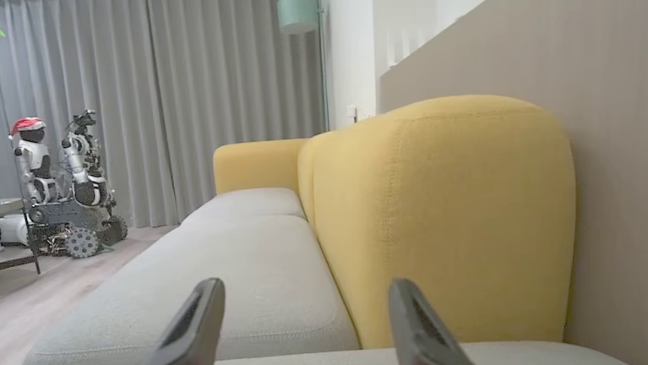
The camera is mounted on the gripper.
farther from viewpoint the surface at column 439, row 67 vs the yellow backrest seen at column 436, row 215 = surface at column 439, row 67
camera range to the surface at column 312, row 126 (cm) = 379
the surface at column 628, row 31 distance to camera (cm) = 56
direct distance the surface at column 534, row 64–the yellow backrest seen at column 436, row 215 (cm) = 36
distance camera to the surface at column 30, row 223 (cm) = 277
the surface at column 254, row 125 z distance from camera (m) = 3.74
